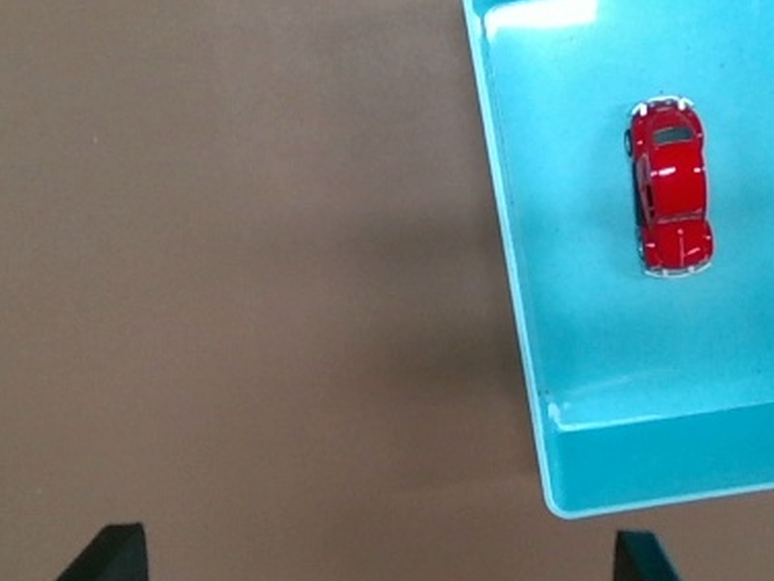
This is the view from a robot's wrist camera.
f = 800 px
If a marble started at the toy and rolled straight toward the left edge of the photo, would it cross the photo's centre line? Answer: yes
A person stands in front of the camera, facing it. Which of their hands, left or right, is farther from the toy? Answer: right
